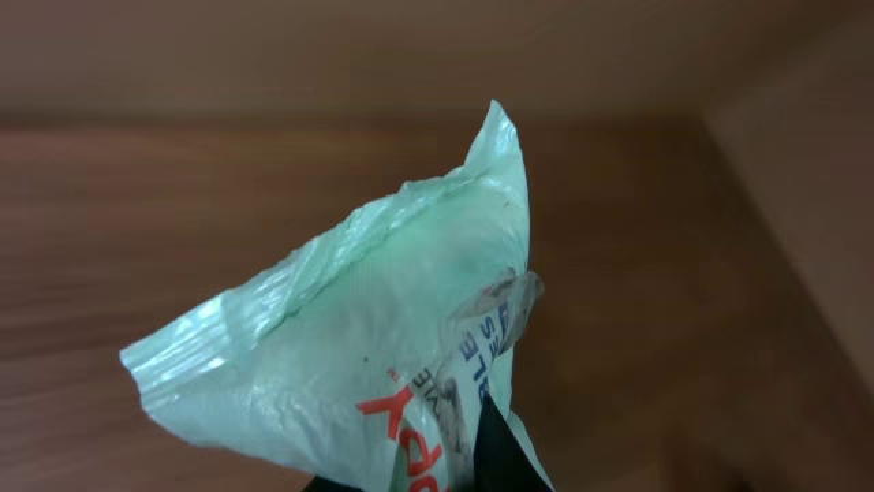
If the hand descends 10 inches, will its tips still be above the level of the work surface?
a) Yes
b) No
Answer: b)
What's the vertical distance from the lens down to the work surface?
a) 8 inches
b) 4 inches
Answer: a)
